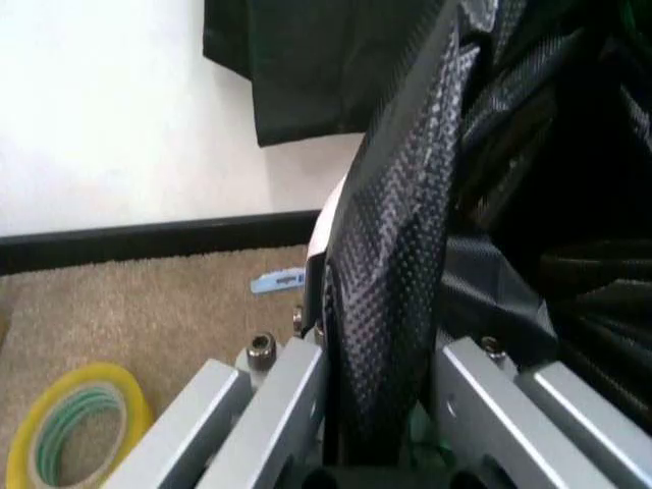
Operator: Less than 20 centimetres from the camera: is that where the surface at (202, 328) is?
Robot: No
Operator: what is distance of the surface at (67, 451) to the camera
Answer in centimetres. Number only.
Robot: 36.2
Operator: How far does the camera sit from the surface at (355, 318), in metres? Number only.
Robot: 0.081
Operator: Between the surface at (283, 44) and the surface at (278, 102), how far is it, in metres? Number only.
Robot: 0.040
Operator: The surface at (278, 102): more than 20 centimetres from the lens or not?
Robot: Yes
